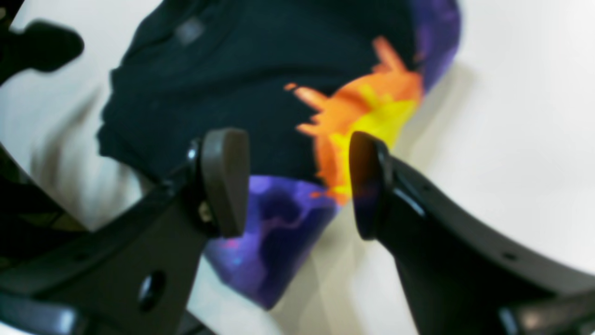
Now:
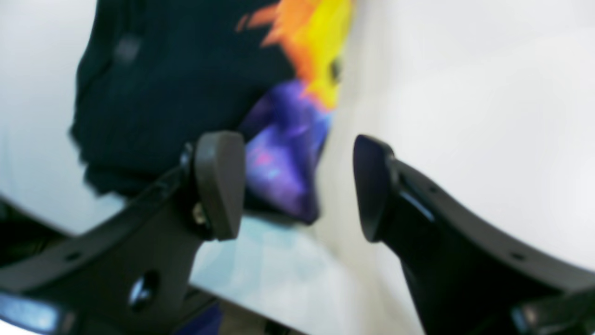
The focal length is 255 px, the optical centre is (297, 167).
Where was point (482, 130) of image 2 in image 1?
out of view
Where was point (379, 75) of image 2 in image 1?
[522, 167]
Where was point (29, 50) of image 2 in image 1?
[107, 46]
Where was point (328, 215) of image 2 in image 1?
hidden
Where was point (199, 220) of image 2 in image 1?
on the gripper
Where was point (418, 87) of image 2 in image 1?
[572, 193]
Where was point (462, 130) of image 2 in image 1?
out of view
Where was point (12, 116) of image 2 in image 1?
[75, 111]
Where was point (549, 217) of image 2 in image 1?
out of view
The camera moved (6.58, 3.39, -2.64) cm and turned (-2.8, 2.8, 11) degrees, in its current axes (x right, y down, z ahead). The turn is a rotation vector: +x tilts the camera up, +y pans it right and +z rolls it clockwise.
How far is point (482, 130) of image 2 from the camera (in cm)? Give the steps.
In image 1: out of view, so can't triangulate
Depth ~ 16.4 cm
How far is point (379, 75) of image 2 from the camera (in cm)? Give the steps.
In image 1: (522, 167)
Lens distortion: small
Corrected for the turn = (522, 167) rotated by (2.8, -2.8, -11) degrees = (497, 115)
Parallax in x = 497 - 379 = 118 px
Pixels from centre = 497 - 297 = 200 px
Depth = (focal length * move right - pixels from centre * move ahead) / parallax = (255 * 6.58 - 200 * (-2.64)) / 118 = (1677.9 - (-528)) / 118 = 2205.9 / 118 = 18.7 cm
